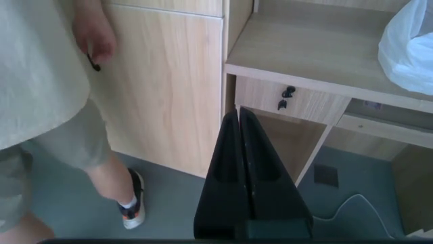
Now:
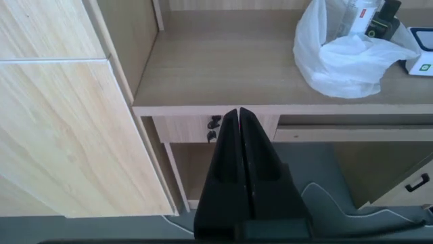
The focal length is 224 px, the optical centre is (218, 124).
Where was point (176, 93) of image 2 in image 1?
[262, 61]
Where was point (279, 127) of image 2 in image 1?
[345, 112]
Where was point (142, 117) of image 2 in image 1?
[228, 75]
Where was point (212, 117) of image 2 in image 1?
[287, 87]
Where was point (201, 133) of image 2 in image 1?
[273, 101]
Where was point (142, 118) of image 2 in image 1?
[227, 75]
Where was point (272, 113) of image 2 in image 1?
[345, 94]
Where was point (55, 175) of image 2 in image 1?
[142, 114]
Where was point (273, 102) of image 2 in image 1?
[348, 84]
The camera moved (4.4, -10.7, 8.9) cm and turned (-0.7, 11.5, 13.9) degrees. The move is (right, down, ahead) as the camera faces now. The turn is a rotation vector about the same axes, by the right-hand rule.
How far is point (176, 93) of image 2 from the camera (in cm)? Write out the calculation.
Same point in image 1: (262, 61)
Lens distortion: small
Without the rotation = (262, 61) rotated by (0.7, -11.5, -13.9) degrees = (200, 56)
Parallax in y = 56 - 93 = -37 px
Pixels from centre = 56 - 124 = -68 px
Depth = (focal length * move down - pixels from centre * move ahead) / parallax = (224 * (-10.7) - (-68) * 8.9) / (-37) = (-2396.8 - (-605.2)) / (-37) = -1791.6 / (-37) = 48.4 cm
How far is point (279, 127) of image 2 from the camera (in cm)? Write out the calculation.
Same point in image 1: (345, 112)
Lens distortion: small
Without the rotation = (345, 112) rotated by (0.7, -11.5, -13.9) degrees = (285, 88)
Parallax in y = 88 - 127 = -39 px
Pixels from centre = 88 - 124 = -36 px
Depth = (focal length * move down - pixels from centre * move ahead) / parallax = (224 * (-10.7) - (-36) * 8.9) / (-39) = (-2396.8 - (-320.4)) / (-39) = -2076.4 / (-39) = 53.2 cm
